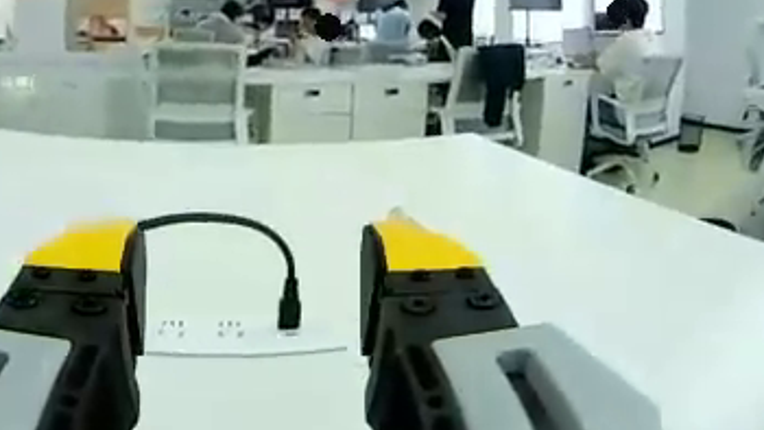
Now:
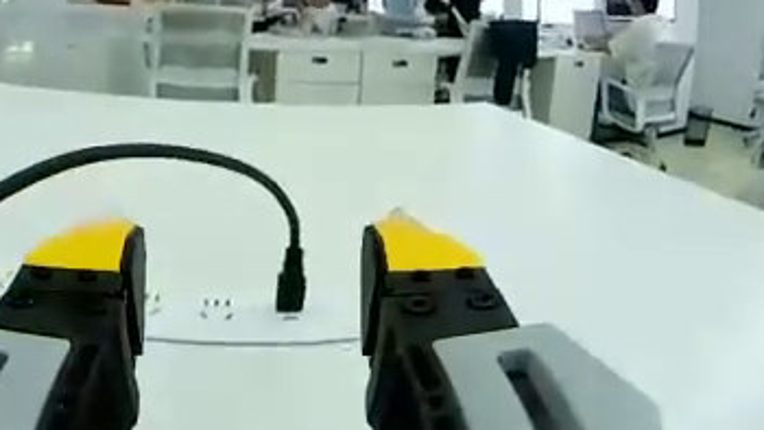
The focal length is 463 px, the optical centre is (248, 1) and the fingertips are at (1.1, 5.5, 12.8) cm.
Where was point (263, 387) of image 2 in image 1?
[265, 389]
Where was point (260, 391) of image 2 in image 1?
[264, 392]
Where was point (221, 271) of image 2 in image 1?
[225, 298]
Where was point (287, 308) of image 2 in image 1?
[286, 326]
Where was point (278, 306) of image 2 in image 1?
[279, 324]
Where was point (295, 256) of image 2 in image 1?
[292, 285]
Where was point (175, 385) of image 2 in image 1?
[178, 393]
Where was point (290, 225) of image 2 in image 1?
[287, 261]
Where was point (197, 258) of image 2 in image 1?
[203, 284]
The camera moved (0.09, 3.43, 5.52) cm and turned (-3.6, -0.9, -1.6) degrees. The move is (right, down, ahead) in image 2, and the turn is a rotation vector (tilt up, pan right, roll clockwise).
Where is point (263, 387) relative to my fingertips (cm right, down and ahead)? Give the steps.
Same point in image 1: (265, 389)
Lens distortion: too large to triangulate
Depth ≈ 16.3 cm
Right of the camera ≈ 0.7 cm
Down from the camera ≈ 18.3 cm
Offset = (right, down, depth) − fingertips = (0.7, 18.3, 16.3) − (1.1, 5.5, 12.8) = (-0.4, 12.8, 3.5) cm
Would closing now pinch that exact spot? no
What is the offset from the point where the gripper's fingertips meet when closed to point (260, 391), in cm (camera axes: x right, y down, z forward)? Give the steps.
Same point in image 1: (264, 392)
Lens distortion: too large to triangulate
Depth ≈ 16.0 cm
Right of the camera ≈ 0.6 cm
Down from the camera ≈ 18.4 cm
Offset = (right, down, depth) − fingertips = (0.6, 18.4, 16.0) − (1.1, 5.5, 12.8) = (-0.5, 12.9, 3.2) cm
Would closing now pinch that exact spot? no
